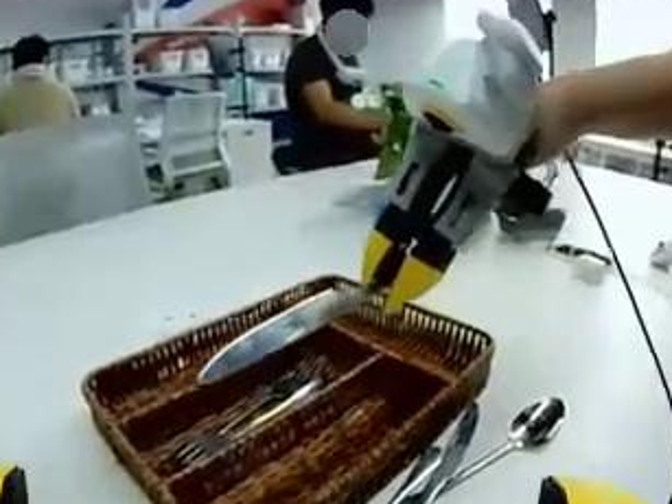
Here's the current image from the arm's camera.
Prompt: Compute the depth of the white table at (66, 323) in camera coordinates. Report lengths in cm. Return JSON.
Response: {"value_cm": 56.8}

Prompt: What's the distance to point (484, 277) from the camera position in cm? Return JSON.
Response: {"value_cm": 72.7}

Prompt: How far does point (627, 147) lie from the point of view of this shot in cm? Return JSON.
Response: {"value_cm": 275.6}

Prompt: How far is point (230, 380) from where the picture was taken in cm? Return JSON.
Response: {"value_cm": 42.4}

